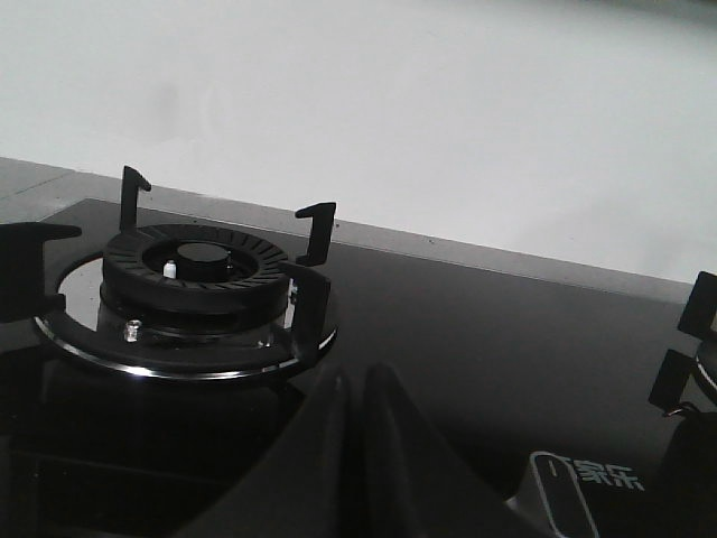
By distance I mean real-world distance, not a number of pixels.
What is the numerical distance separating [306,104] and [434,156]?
143mm

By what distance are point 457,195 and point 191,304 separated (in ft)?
1.23

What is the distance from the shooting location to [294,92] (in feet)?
1.85

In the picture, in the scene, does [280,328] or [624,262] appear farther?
[624,262]

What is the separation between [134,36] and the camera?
54.5 centimetres

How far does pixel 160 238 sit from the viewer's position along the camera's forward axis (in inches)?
13.80

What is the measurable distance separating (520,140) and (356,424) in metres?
0.51

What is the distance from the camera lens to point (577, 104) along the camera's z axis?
0.57 m

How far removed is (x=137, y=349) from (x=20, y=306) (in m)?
0.06

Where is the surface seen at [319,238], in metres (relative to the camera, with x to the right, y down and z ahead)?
(-0.029, -0.006, 0.402)

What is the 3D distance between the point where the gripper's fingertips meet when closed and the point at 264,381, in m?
0.18

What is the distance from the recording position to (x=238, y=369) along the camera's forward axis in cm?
27.8

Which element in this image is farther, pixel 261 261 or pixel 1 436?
pixel 261 261

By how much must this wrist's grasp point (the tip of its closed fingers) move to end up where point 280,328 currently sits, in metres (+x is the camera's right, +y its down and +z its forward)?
(-0.042, 0.012, 0.184)

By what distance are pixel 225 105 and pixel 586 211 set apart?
15.72 inches

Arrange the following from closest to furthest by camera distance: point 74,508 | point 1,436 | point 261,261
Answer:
point 74,508, point 1,436, point 261,261

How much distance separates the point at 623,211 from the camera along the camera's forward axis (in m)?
0.60

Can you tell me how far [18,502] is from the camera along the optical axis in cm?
19.1

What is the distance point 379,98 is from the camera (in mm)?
564

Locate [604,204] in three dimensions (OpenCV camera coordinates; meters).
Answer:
(0.265, -0.046, 0.601)

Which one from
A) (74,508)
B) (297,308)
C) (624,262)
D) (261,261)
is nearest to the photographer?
(74,508)

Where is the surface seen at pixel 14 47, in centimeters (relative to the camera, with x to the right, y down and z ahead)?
(-33.9, -19.5, 54.7)

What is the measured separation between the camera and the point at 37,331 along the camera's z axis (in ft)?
0.93

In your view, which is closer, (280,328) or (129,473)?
(129,473)

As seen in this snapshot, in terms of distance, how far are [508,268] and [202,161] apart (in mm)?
335

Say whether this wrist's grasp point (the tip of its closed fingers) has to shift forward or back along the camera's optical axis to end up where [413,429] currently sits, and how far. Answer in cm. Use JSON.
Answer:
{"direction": "back", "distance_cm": 3.0}

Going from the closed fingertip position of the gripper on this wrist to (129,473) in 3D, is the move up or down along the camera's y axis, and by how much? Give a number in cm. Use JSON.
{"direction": "down", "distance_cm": 5.4}
